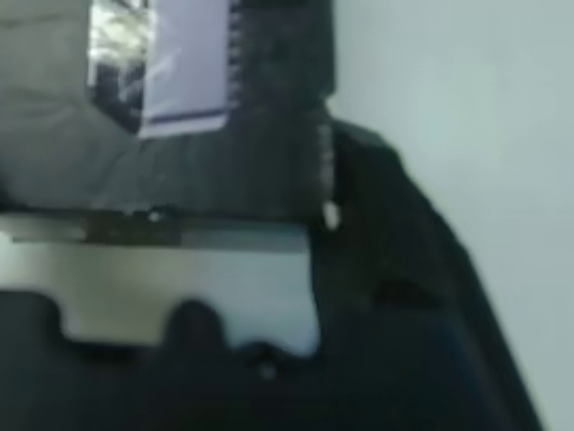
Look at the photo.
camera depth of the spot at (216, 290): 14 cm
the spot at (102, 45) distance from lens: 9 cm
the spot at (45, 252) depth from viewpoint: 13 cm
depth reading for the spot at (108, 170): 9 cm
